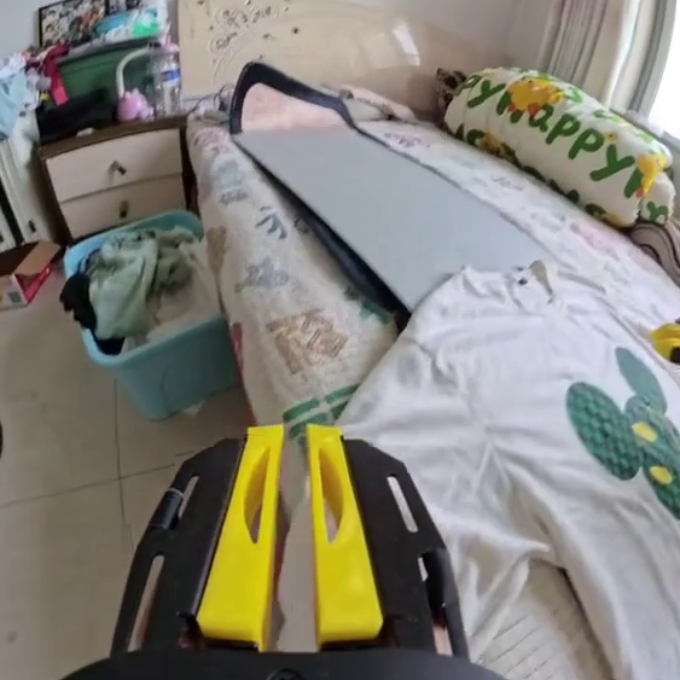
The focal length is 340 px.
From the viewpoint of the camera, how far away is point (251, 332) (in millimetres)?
396

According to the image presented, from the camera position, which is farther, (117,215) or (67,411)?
(117,215)

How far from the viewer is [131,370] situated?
1.894 ft

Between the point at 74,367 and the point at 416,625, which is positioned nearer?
the point at 416,625

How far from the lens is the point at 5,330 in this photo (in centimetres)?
89.5

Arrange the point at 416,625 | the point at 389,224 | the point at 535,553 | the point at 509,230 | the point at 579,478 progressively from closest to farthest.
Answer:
the point at 416,625, the point at 535,553, the point at 579,478, the point at 389,224, the point at 509,230

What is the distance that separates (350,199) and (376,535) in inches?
24.95

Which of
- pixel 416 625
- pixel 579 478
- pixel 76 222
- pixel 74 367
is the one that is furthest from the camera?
pixel 76 222

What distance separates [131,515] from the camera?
0.585 meters

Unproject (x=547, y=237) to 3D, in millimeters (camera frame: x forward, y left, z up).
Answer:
(756, -509, 272)

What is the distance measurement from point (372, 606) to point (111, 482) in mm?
830

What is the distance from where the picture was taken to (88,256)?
0.792 meters

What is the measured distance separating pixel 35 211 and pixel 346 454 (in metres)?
1.642

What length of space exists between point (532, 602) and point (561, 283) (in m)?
0.518

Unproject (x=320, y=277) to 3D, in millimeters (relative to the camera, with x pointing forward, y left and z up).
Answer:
(452, 24, 84)

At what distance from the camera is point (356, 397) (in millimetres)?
302

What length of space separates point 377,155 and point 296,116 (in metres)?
0.433

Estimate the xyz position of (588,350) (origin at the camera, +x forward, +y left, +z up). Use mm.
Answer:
(419, -354, 4)

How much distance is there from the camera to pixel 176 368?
66.8 cm

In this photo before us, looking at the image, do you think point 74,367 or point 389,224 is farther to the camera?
point 74,367

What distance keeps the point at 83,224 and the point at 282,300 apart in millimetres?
1273

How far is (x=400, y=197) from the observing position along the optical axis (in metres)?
0.684

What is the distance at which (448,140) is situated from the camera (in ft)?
4.698
